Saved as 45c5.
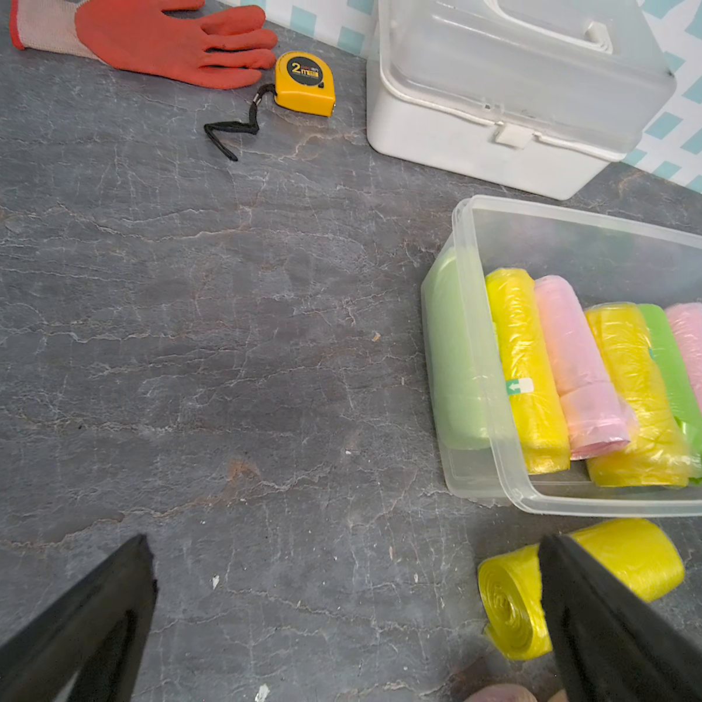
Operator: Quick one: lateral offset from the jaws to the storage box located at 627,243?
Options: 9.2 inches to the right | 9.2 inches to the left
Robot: 9.2 inches to the right
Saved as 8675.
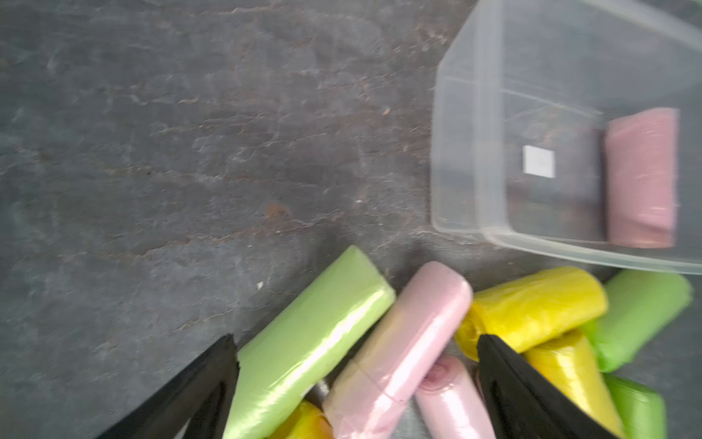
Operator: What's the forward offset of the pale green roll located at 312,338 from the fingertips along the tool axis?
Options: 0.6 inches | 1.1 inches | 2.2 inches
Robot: 2.2 inches
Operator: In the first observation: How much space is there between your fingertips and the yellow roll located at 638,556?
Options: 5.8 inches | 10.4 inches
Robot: 10.4 inches
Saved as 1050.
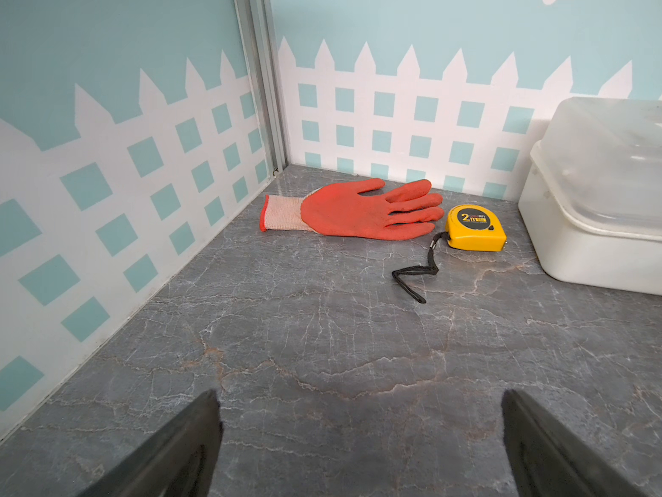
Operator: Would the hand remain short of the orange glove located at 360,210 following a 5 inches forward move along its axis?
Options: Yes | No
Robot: Yes
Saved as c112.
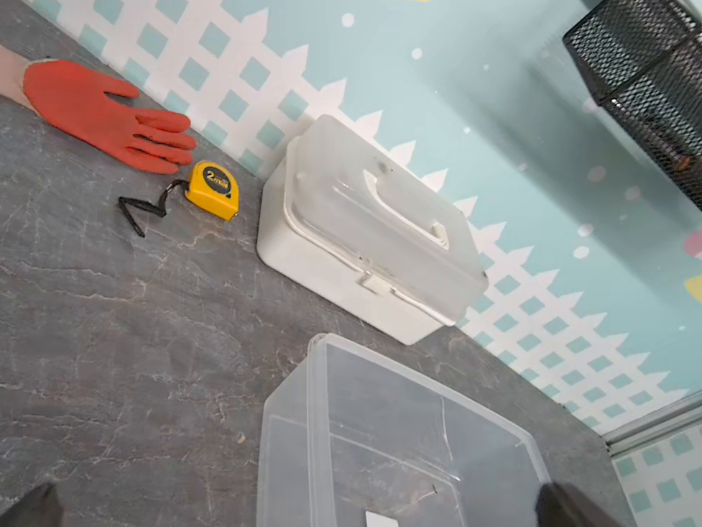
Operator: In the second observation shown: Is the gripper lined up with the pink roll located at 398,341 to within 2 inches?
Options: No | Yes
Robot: No
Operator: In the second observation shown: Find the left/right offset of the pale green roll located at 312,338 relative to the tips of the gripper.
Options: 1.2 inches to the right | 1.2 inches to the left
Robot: 1.2 inches to the left
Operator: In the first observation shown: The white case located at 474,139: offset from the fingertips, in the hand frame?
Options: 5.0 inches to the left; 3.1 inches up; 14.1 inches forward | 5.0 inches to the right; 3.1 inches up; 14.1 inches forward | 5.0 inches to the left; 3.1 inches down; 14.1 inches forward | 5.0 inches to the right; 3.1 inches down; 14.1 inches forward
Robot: 5.0 inches to the right; 3.1 inches up; 14.1 inches forward
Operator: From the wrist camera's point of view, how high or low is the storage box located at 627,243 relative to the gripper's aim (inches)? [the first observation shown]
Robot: 0.4 inches up
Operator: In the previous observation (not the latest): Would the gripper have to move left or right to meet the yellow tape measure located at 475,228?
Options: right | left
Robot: right
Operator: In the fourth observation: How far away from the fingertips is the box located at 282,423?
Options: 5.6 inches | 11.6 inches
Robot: 11.6 inches
